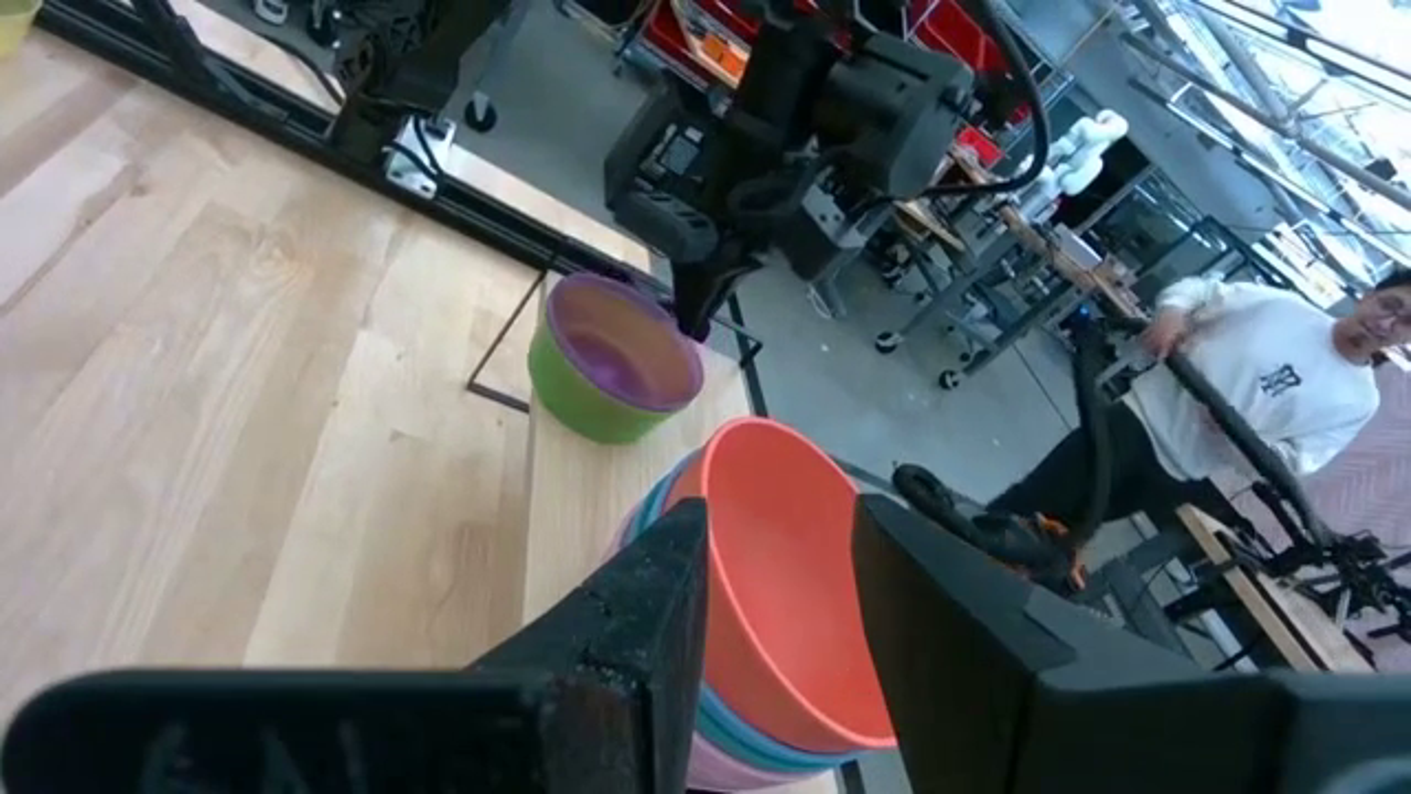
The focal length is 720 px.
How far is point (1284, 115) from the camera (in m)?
4.732
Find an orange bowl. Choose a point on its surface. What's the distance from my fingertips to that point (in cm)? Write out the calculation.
Where the fingertips would meet: pixel (773, 527), depth ≈ 10.9 cm
Orange bowl: pixel (785, 572), depth ≈ 34.5 cm
Forward = object depth − fingertip depth = 34.5 − 10.9 = 23.6 cm
Right of the fingertips ≈ 2.9 cm
Down from the fingertips ≈ 6.2 cm
Total distance = √(forward² + right² + down²) = √(23.6² + 2.9² + 6.2²) = 24.6 cm
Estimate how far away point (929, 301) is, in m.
4.446
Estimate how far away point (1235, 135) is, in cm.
488.4
